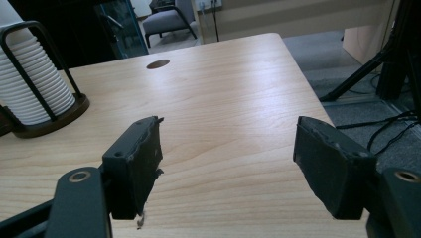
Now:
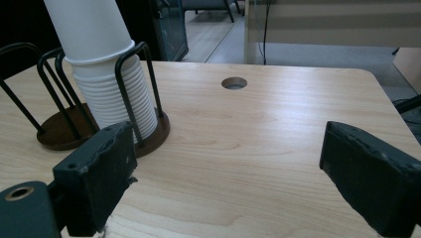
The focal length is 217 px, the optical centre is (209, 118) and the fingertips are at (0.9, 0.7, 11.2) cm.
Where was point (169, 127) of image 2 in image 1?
[88, 105]
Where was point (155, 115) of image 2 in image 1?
[72, 96]
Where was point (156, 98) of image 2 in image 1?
[72, 84]
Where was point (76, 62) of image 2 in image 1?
out of view
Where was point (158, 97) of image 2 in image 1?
[74, 82]
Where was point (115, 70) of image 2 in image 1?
[1, 45]
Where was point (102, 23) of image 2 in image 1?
out of view
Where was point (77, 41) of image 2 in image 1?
out of view
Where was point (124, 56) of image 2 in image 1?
[7, 28]
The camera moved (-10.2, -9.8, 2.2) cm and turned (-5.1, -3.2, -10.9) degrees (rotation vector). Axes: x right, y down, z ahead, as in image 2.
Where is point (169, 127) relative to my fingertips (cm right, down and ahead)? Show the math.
In image 1: (88, 105)
Lens distortion: small
With the camera's turn undone = (88, 105) rotated by (5.1, 3.2, 10.9) degrees = (108, 65)
Shift in y = 65 - 127 = -62 px
Pixels from centre = 65 - 118 = -53 px
Depth = (focal length · move down - pixels from centre · move ahead) / shift = (217 · (-9.8) - (-53) · 2.2) / (-62) = (-2126.6 - (-116.6)) / (-62) = -2010 / (-62) = 32.4 cm
Right of the camera = (x - centre x) · depth / focal length = (169 - 209) · 32.4 / 217 = -6.0 cm
Down from the camera = (y - centre y) · depth / focal length = (127 - 118) · 32.4 / 217 = 1.3 cm
Offset = (right, down, depth) - fingertips = (-6.0, 1.3, 32.4) - (0.9, 0.7, 11.2) = (-6.9, 0.6, 21.2) cm
Between the fingers? no
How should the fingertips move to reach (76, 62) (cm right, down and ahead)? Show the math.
In image 1: out of view, so can't triangulate
Depth ≈ 21.6 cm
Right of the camera ≈ -13.4 cm
Down from the camera ≈ -5.6 cm
Offset = (right, down, depth) - fingertips = (-13.4, -5.6, 21.6) - (0.9, 0.7, 11.2) = (-14.3, -6.3, 10.4) cm
Between the fingers? no
